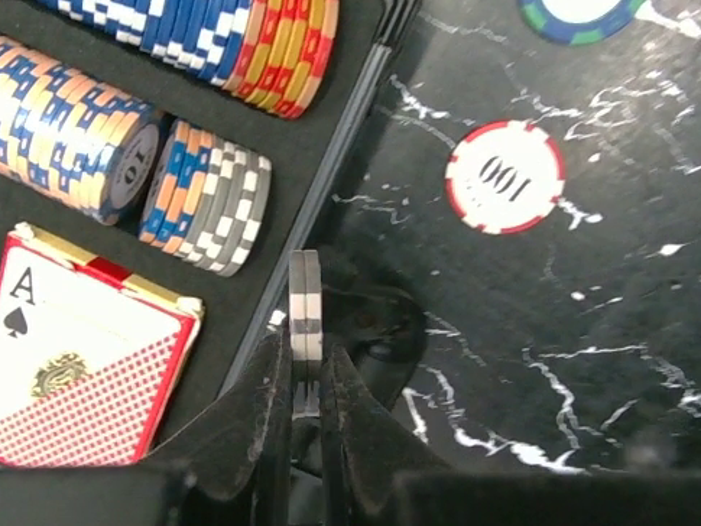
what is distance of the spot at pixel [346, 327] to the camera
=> around 21.1cm
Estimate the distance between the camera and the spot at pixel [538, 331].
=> around 24.1cm
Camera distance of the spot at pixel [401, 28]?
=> around 16.5cm
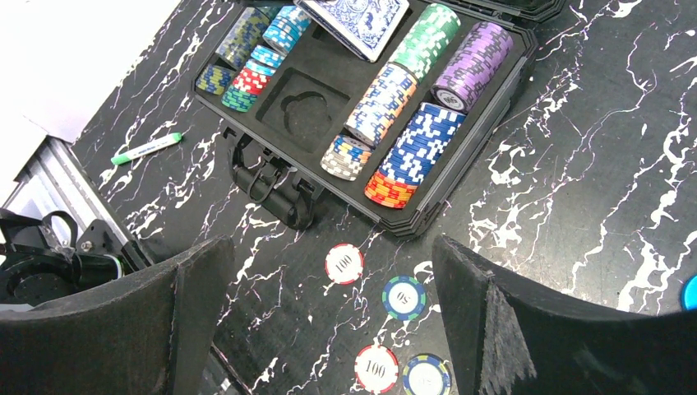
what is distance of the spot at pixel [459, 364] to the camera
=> around 11.5cm
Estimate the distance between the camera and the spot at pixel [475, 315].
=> around 9.9cm
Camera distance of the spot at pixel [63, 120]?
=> around 59.2cm
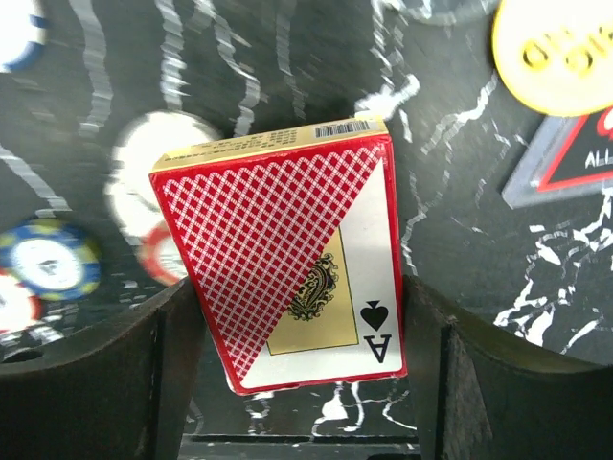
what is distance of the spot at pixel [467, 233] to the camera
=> around 17.4cm
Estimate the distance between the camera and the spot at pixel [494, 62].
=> around 13.8cm
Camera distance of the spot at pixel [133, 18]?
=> around 13.7cm
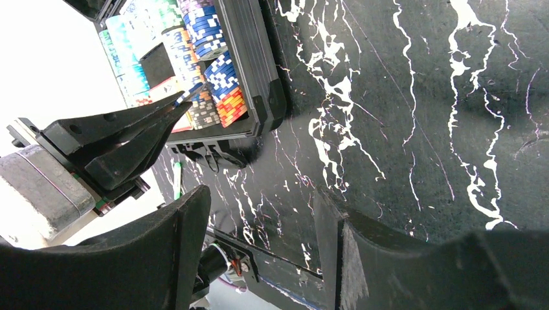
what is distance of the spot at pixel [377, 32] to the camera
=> around 20.8cm
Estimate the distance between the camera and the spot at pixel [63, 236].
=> around 14.7cm
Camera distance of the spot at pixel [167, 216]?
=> around 9.6cm
